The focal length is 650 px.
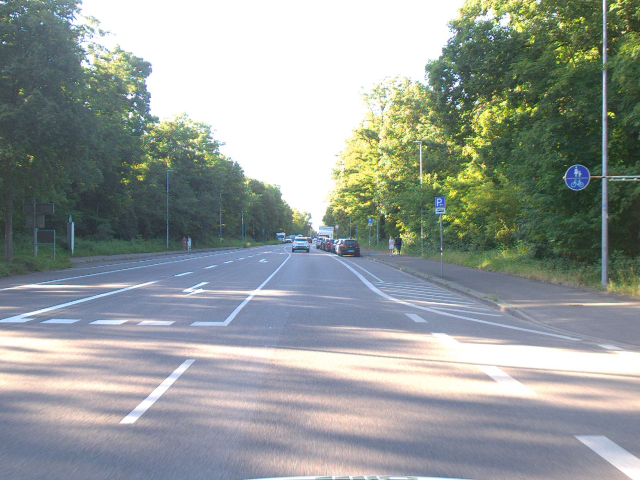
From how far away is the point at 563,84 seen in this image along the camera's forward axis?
2048 cm

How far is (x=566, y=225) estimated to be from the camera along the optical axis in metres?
24.4

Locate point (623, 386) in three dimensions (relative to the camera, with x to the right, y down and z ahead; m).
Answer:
(3.28, 1.51, 6.93)

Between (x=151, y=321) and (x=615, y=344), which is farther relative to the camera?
(x=151, y=321)

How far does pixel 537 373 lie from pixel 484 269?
78.1 ft

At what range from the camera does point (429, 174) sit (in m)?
49.4

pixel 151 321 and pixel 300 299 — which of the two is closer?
pixel 151 321

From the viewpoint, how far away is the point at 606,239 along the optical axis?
23.1 m

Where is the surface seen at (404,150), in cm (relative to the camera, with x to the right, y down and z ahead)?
(873, -884, 6667)

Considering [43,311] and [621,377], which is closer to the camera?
[621,377]

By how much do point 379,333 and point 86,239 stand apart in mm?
57491

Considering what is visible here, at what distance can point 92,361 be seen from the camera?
7910 mm

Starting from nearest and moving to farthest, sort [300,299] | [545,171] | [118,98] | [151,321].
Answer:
1. [151,321]
2. [300,299]
3. [545,171]
4. [118,98]

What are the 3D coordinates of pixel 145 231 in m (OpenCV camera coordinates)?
(-20.46, -0.98, 76.08)

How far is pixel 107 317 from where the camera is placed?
12243mm

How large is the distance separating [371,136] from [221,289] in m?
56.4

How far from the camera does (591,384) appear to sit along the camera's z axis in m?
7.02

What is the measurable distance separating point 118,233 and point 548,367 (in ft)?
210

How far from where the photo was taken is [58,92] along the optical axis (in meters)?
26.8

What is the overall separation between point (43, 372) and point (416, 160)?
5042cm

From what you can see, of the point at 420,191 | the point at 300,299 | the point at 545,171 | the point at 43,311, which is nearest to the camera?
the point at 43,311

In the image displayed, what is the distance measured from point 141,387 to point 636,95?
18608 millimetres

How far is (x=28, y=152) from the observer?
88.5 ft
